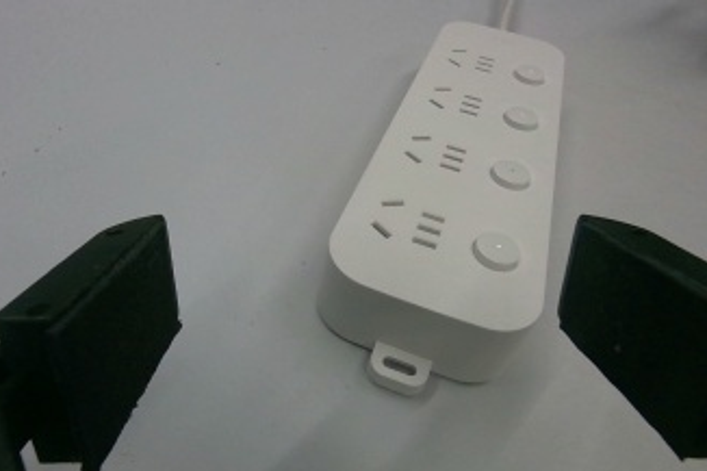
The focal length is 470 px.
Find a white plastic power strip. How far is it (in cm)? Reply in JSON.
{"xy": [436, 276], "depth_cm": 14.3}
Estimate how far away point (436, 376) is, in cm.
15.5
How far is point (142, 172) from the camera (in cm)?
20.7
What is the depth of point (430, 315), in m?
0.137
